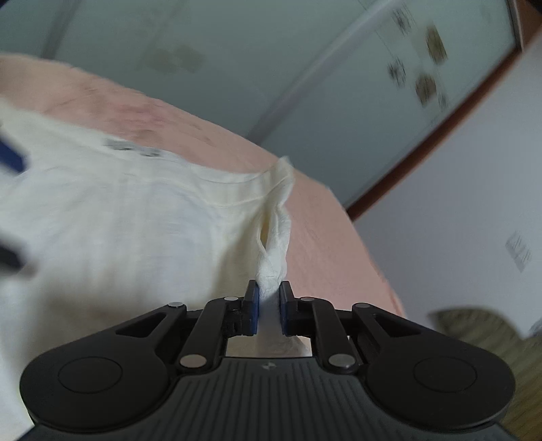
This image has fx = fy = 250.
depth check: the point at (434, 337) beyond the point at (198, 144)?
No

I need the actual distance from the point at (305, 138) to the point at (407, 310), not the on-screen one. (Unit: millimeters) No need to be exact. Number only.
991

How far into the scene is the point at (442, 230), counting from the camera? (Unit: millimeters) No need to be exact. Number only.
1116

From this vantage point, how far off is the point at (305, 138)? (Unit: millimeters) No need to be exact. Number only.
1020

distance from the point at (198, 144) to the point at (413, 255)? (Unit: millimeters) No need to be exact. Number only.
1246

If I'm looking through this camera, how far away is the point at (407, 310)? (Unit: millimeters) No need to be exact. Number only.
1137

